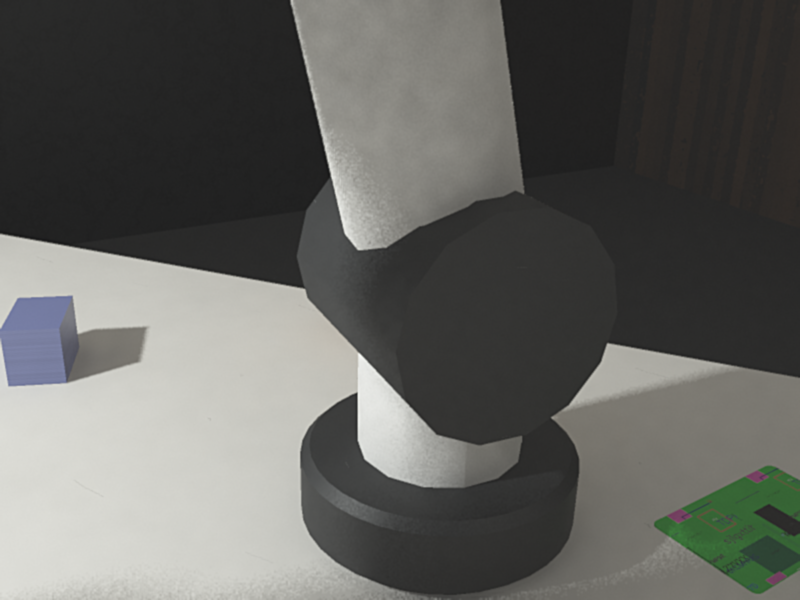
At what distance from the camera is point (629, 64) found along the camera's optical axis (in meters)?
3.854

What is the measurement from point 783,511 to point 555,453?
11.3cm

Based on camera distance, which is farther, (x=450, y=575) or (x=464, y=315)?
(x=450, y=575)

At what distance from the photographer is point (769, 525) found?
0.395 meters

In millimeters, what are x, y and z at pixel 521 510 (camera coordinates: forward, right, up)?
(345, 47, -81)

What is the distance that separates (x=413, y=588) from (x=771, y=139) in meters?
3.338

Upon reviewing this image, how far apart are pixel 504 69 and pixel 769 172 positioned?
3.343m

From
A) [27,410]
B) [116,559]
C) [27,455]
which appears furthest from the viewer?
[27,410]

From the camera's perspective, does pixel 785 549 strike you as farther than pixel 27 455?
No

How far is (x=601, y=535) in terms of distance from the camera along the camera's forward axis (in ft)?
1.271

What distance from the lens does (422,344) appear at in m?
0.304

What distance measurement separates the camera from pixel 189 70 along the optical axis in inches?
115.42

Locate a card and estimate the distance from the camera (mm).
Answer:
[744, 528], 393 mm

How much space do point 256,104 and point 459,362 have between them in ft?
9.533

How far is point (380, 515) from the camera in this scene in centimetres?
34.1

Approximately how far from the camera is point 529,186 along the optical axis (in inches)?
145.75

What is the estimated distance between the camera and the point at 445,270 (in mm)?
297

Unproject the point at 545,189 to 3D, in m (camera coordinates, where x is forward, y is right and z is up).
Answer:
(3.667, 0.592, 0.449)
